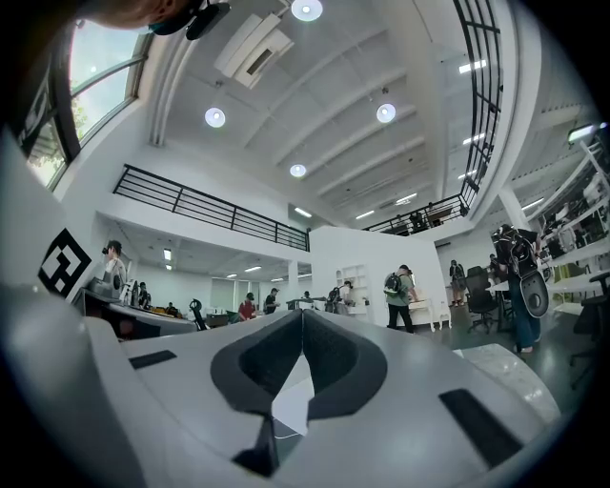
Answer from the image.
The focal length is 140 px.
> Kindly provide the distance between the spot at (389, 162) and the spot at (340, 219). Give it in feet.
12.2 feet
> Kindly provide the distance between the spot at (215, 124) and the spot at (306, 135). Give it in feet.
8.7 feet
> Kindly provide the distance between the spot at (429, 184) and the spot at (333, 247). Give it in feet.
19.8 feet
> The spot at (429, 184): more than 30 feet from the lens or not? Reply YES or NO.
NO
